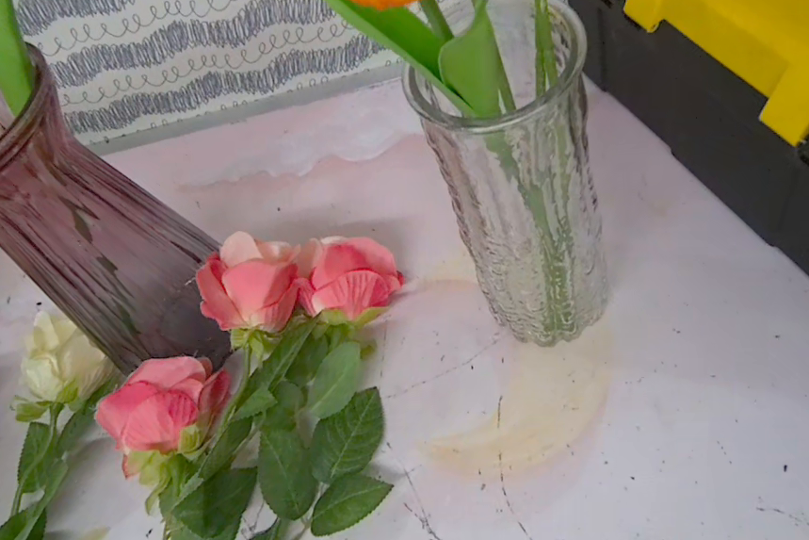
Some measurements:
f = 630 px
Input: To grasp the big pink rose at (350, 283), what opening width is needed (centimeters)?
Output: 6.8
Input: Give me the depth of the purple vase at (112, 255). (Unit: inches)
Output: 14.4
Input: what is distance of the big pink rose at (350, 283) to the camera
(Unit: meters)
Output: 0.411
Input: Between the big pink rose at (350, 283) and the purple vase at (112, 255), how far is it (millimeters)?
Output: 139
